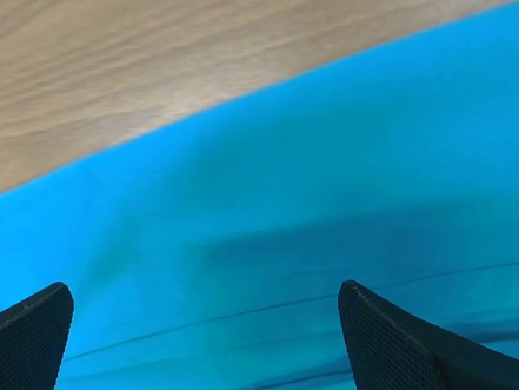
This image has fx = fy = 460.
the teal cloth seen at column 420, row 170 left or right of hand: right
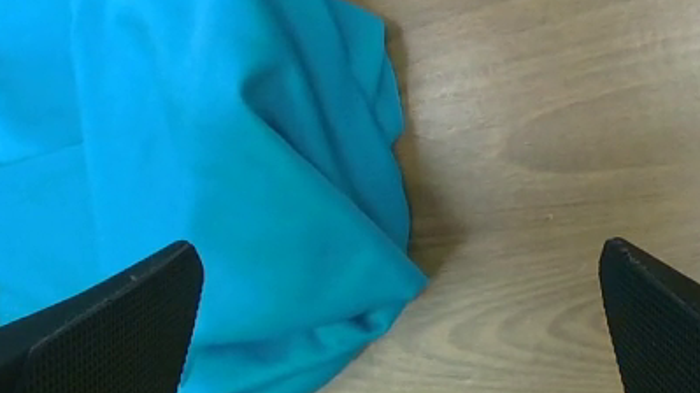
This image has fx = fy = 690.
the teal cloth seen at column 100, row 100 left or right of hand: left
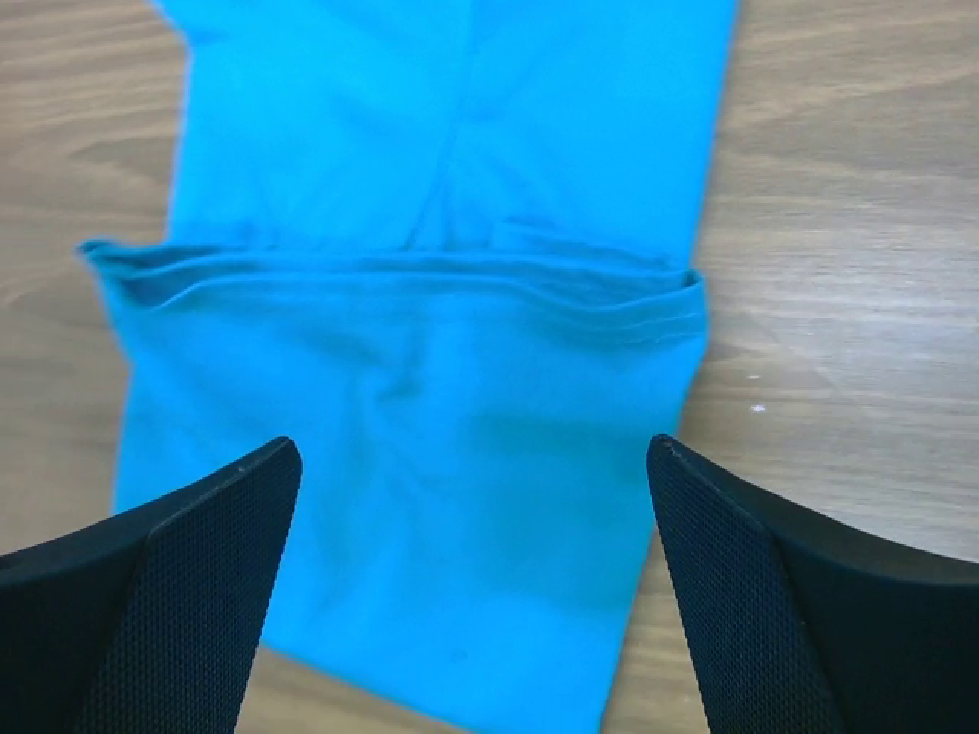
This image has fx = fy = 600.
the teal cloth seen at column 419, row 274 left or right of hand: left
